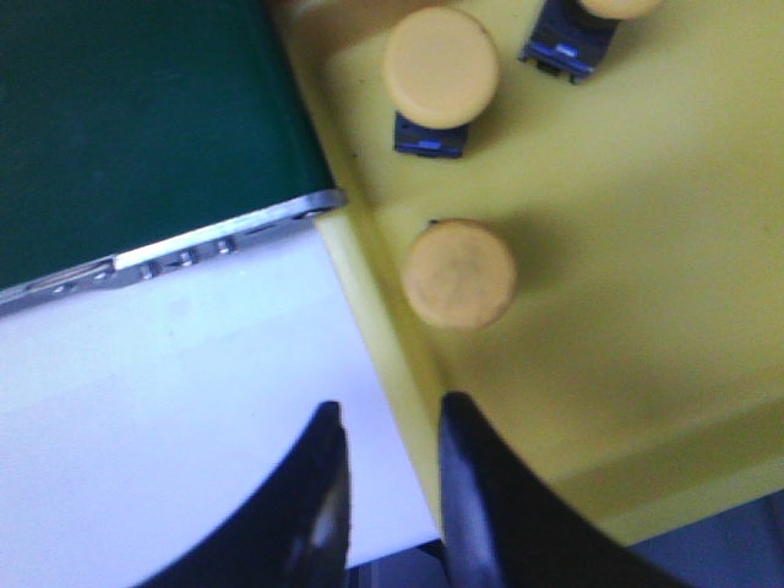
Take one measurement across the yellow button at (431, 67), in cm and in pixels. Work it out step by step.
Actual size ≈ 3.7 cm
Edge pixels: (384, 67), (499, 67)
Size in the image = 499 - 384 = 115 px
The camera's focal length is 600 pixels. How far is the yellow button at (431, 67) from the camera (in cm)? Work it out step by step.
Distance from the camera = focal length × actual size / size in the image = 600 × 3.7 / 115 = 19.3 cm
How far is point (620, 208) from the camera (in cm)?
27.1
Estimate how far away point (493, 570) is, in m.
0.079
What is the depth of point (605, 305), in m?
0.273
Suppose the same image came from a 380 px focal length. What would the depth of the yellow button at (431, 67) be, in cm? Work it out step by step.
Distance from the camera = focal length × actual size / size in the image = 380 × 3.7 / 115 = 12.2 cm
